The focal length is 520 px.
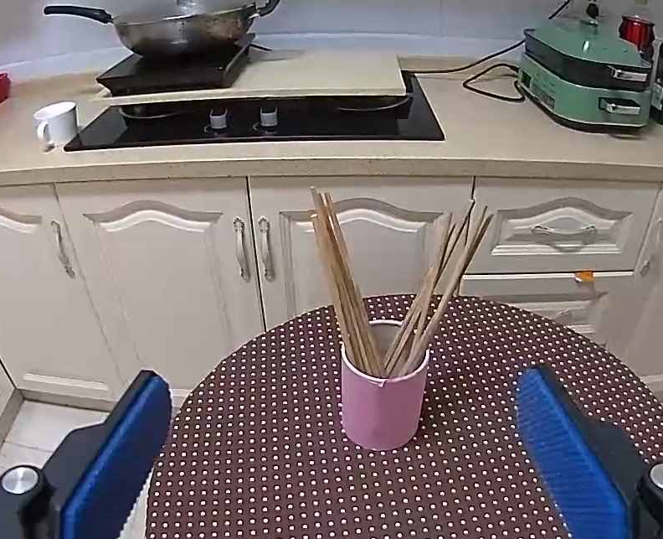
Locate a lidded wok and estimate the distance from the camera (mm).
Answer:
[187,27], 903 mm

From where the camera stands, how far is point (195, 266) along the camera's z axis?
100.2 centimetres

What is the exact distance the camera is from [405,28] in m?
1.23

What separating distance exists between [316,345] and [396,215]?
1.255 ft

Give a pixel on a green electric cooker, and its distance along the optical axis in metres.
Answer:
(588,80), 0.883 metres

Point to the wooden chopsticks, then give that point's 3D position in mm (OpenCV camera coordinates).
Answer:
[341,264], at (10, -5, 470)

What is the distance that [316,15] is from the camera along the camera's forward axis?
1222mm

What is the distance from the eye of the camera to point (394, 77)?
0.96 m

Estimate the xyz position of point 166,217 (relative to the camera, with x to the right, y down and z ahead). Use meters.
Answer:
(-0.312, -0.095, 0.936)

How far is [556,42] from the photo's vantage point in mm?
937

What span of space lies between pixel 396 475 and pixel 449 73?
1085 mm

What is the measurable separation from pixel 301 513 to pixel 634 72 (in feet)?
3.12

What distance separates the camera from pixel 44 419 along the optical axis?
1302mm

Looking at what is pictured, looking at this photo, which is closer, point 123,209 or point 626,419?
point 626,419

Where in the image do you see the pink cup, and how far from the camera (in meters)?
(383, 402), 0.444 meters

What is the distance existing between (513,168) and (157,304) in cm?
76.5

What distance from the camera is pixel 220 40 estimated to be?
959 mm

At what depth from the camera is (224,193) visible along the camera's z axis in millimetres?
903

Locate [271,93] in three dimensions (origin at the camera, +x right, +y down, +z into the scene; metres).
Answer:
(-0.112, -0.325, 0.915)

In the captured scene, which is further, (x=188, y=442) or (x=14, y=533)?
(x=188, y=442)
